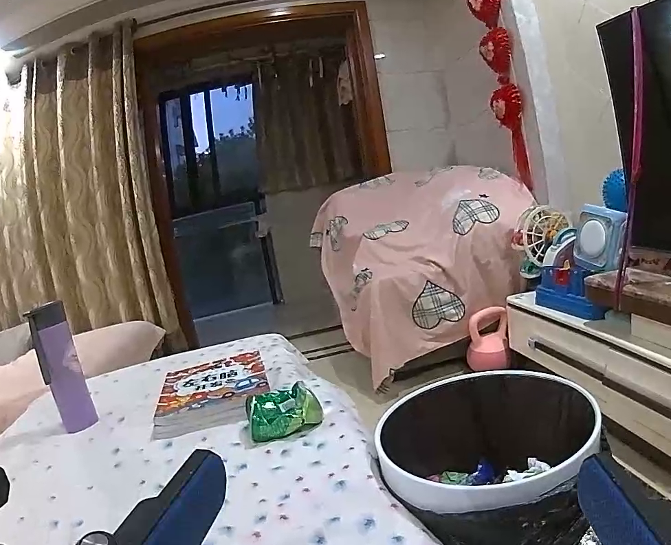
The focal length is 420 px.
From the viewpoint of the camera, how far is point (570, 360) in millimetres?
1090

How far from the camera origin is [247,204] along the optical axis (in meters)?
3.853

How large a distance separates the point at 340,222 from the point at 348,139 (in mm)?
1806

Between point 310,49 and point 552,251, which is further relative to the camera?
point 310,49

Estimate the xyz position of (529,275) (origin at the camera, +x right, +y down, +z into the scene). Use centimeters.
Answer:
(72.9, 0.0, 148.4)

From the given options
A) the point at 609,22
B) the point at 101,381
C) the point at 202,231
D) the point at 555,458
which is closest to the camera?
the point at 555,458

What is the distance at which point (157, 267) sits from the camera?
91.09 inches

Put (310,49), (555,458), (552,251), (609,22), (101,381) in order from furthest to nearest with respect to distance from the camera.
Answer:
(310,49)
(552,251)
(609,22)
(101,381)
(555,458)

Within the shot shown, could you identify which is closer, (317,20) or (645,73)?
(645,73)

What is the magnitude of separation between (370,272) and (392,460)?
135.9cm

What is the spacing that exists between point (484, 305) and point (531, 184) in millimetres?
568

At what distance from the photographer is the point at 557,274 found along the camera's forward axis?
47.38 inches

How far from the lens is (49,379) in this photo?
50.9 cm

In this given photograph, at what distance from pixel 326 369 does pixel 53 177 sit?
2036 millimetres

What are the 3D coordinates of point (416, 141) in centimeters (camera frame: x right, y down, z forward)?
(47.8, -81.6, 250.0)

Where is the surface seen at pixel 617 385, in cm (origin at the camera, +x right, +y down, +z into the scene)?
(71.6, 27.3, 87.8)

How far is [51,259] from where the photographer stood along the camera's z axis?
2.174m

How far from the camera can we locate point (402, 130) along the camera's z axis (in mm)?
2487

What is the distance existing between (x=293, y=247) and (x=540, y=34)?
110.03 inches

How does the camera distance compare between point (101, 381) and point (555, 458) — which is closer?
point (555, 458)

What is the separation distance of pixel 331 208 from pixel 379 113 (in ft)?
2.292

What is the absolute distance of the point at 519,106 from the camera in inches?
61.05

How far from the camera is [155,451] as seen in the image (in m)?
0.443
